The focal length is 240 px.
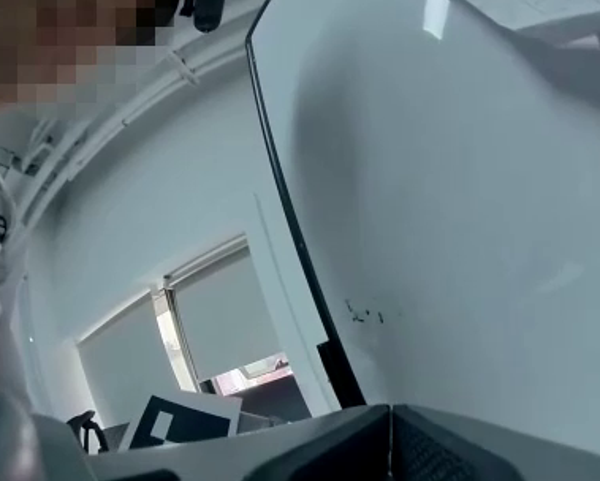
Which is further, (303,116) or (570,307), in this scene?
(303,116)

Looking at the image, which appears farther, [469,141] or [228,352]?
[228,352]

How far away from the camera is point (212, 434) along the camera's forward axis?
0.124 m

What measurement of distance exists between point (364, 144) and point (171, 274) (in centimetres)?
168.7

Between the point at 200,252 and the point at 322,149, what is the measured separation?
4.595 feet

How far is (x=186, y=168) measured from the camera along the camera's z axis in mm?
1569

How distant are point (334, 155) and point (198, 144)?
5.258 ft

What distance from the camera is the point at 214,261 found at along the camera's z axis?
58.30 inches

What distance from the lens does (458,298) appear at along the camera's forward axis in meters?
0.124

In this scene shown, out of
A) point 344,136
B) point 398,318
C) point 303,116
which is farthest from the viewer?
point 303,116

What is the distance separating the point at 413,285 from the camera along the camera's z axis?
0.155 meters

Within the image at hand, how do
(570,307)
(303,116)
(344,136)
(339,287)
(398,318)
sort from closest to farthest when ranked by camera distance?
(570,307)
(398,318)
(344,136)
(339,287)
(303,116)

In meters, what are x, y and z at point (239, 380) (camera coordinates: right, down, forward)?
(-0.398, 0.785, 1.305)

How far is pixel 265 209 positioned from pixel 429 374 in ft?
3.881

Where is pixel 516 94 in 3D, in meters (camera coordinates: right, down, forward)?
(0.104, -0.088, 0.088)

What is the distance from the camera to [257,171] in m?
1.355

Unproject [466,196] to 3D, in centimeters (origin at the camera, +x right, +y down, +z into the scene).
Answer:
(9.3, -3.0, 11.9)

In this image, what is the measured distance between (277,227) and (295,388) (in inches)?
29.32

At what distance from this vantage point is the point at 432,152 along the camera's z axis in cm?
13.7

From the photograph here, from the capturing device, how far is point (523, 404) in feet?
0.262

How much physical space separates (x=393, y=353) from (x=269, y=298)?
3.261 feet

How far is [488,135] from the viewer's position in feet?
0.342

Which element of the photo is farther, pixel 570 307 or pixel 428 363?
pixel 428 363
